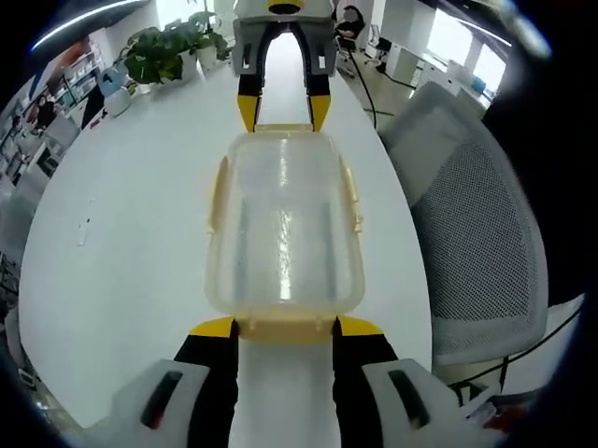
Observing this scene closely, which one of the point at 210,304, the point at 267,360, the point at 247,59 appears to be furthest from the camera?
the point at 210,304

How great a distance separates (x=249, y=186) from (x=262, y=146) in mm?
52

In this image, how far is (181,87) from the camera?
490mm

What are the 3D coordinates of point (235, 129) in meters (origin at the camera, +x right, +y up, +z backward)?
(-0.115, 0.188, -0.340)

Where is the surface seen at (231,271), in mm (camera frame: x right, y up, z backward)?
(-59, -42, -173)

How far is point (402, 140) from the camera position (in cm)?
32.6

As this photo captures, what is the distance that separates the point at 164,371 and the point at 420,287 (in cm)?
26.6

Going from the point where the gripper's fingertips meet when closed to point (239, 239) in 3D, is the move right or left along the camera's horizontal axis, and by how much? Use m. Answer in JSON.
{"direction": "left", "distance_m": 0.051}

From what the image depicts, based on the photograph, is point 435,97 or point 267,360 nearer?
point 267,360

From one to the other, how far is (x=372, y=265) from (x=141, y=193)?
15.06 inches

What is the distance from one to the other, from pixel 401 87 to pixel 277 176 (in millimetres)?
3554

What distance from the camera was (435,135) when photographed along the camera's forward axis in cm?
25.6

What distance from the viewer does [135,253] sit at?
0.722ft

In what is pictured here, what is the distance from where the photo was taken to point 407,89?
91.26 inches

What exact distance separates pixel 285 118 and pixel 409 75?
353.4cm

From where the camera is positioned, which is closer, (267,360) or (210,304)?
(267,360)

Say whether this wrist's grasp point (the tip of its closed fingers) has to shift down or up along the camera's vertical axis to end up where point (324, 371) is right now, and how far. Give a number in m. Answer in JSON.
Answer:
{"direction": "down", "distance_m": 0.104}

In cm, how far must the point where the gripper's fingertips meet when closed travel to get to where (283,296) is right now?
4.4

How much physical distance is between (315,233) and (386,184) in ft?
0.565

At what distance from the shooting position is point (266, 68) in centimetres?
52.4

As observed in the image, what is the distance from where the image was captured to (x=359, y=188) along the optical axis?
0.912 feet

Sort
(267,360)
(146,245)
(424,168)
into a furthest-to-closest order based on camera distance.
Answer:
(424,168) > (146,245) > (267,360)

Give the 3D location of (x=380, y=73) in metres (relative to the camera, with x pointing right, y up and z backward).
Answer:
(1.569, 2.805, -2.563)

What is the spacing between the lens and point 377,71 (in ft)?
8.521

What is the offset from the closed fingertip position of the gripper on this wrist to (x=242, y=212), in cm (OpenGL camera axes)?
(-5.1, 6.4, -7.1)

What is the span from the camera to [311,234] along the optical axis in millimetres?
192

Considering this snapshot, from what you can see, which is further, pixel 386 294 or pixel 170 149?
pixel 170 149
